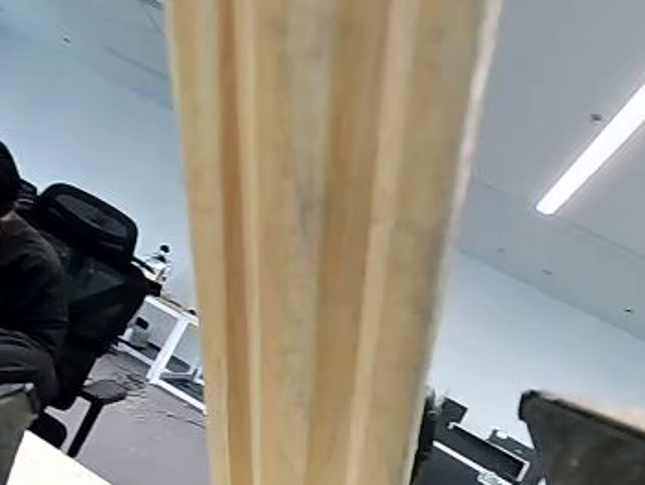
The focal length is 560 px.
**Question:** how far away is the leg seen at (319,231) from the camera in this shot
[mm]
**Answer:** Depth: 88 millimetres.

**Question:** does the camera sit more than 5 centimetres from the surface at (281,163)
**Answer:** yes

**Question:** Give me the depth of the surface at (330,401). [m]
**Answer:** It's about 0.099 metres away.

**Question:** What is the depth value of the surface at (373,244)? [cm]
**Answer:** Its depth is about 8.9 centimetres.

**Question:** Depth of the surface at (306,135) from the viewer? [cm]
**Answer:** Looks like 8.4 centimetres.

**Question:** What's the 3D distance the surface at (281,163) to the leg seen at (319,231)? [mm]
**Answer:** Roughly 12 millimetres in a straight line.

